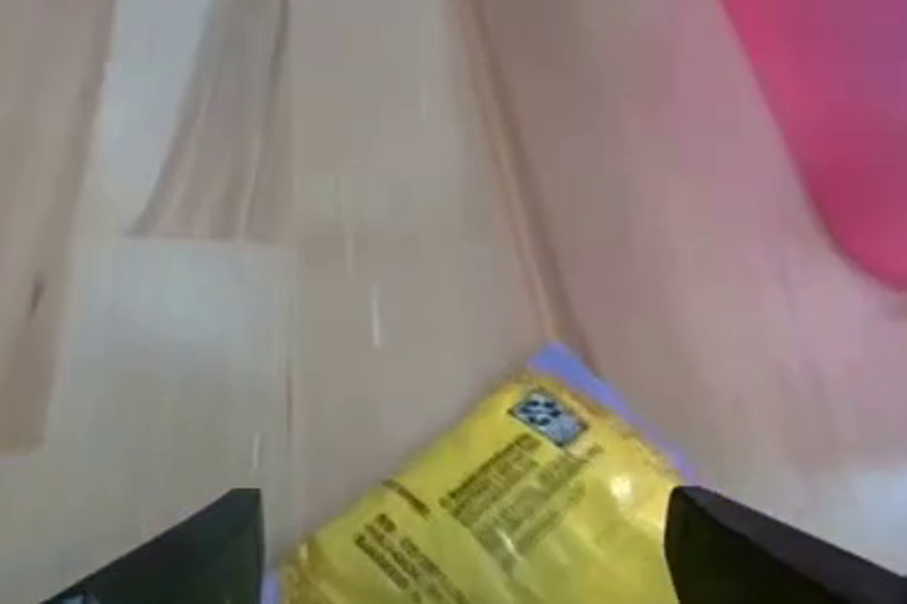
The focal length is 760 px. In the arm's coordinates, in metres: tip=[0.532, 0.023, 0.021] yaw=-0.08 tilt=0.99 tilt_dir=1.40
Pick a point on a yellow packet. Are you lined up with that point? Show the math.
Yellow packet: at (489, 565)
Where the gripper would land if it went straight down: (469, 569)
Offset right in the picture ≈ 0.003 m
Offset up in the picture ≈ 0.001 m
Picture right, in the arm's axes = (cos(yaw), sin(yaw)) = (cos(-0.08), sin(-0.08)) = (0.997, -0.080)
Picture up, in the arm's axes = (-sin(yaw), cos(yaw)) = (0.080, 0.997)
Move = offset right · picture right + offset up · picture up = 0.003 · (0.997, -0.080) + 0.001 · (0.080, 0.997) = (0.003, 0.001) m
New position = tip + move = (0.532, 0.023) + (0.003, 0.001) = (0.535, 0.024) m
Distance to move = √(0.003² + 0.001²) = 0.003 m
Lined up (within 0.02 m)? 0.003 < 0.02, so yes
